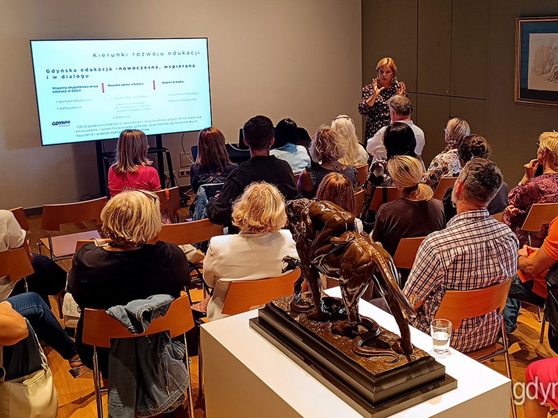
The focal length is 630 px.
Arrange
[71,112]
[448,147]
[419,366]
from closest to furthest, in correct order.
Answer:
1. [419,366]
2. [448,147]
3. [71,112]

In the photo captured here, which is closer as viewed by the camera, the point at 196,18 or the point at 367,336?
the point at 367,336

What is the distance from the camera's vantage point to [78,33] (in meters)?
7.13

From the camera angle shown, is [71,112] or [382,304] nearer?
[382,304]

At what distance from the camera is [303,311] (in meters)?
1.99

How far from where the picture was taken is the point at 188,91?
25.0 feet

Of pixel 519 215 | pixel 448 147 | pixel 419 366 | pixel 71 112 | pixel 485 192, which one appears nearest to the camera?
pixel 419 366

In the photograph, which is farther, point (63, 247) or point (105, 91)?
point (105, 91)

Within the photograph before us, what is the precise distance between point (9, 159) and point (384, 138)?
175 inches

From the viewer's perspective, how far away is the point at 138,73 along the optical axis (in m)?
7.29

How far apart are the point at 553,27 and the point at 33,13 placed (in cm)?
535

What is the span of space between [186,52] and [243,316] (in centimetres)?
576

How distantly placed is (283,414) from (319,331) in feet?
0.83

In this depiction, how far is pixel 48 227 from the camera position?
14.4 feet

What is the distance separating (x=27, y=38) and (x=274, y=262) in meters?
5.16

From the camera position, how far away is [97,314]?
8.54 ft

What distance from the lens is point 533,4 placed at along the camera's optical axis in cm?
635

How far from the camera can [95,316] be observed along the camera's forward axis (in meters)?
2.61

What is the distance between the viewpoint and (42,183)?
7299mm

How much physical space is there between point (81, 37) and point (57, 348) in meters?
4.86

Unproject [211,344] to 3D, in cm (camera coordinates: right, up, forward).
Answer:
(-23, -47, 221)

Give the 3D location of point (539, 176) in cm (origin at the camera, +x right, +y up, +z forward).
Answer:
(164, 20, 407)

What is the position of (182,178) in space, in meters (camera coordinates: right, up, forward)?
(-1.24, 0.39, 8.10)
